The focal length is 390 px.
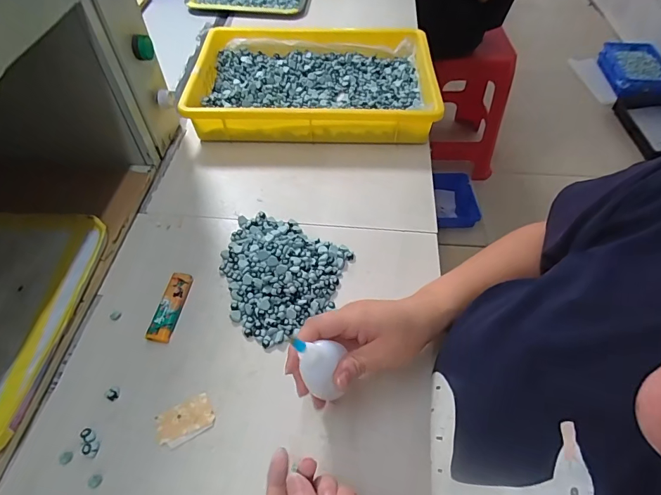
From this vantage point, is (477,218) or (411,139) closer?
(411,139)

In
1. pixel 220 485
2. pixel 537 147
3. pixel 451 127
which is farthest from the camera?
pixel 451 127

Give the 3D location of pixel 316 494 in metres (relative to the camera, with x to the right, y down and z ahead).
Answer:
(-0.010, 0.171, 0.272)

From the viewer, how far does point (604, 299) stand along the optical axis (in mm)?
238

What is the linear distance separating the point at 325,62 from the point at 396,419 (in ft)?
1.943

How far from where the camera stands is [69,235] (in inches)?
18.25

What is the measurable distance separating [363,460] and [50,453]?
27.2 cm

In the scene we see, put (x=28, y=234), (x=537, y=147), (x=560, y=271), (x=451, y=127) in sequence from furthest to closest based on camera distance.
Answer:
(x=451, y=127)
(x=537, y=147)
(x=28, y=234)
(x=560, y=271)

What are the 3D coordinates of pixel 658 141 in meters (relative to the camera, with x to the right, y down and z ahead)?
(1.574, -0.508, 1.885)

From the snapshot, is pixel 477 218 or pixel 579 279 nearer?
pixel 579 279

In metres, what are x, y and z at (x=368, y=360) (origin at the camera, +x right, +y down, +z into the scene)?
(0.030, 0.091, 0.315)

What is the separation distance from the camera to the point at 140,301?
16.98 inches

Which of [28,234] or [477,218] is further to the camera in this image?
[477,218]

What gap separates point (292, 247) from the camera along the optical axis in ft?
1.479

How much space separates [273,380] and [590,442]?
0.260 meters

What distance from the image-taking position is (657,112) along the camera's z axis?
6.539 feet

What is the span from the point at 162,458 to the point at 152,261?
216mm

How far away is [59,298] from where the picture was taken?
415 mm

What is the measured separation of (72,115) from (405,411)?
0.506 metres

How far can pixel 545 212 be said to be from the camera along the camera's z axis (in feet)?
5.816

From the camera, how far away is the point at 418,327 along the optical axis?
0.332 m

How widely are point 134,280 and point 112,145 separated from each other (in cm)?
19.8

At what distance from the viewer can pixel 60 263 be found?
44.3 cm
